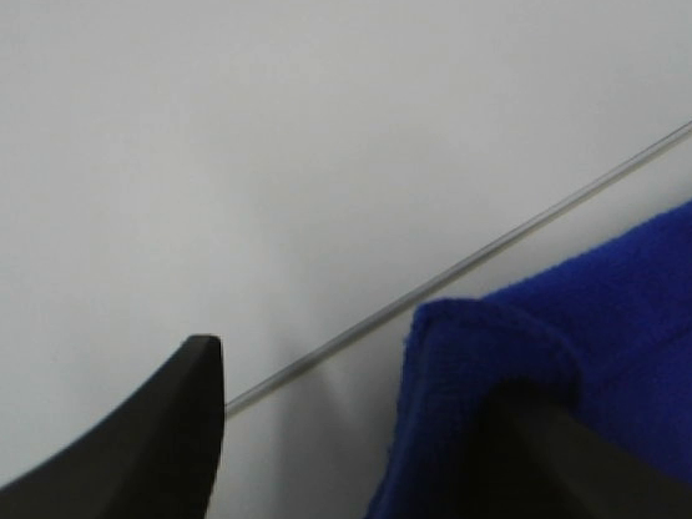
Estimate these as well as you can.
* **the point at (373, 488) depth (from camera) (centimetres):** 17.3
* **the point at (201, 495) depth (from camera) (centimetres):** 10.7
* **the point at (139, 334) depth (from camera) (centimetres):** 20.9
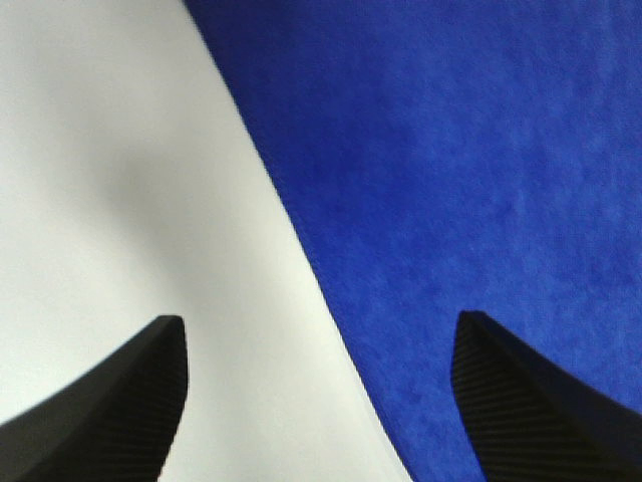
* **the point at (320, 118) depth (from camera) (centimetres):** 23.6
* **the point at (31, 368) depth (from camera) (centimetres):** 22.8
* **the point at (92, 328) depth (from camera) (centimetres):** 23.1
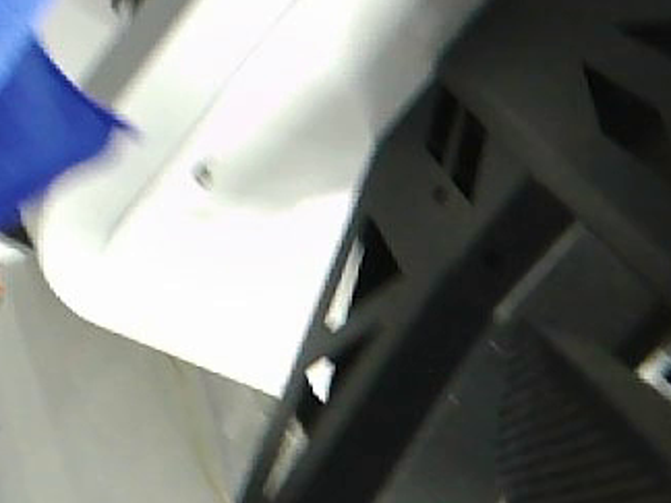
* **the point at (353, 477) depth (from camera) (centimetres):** 35.6
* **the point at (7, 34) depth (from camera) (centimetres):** 19.7
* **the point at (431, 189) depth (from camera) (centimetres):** 40.8
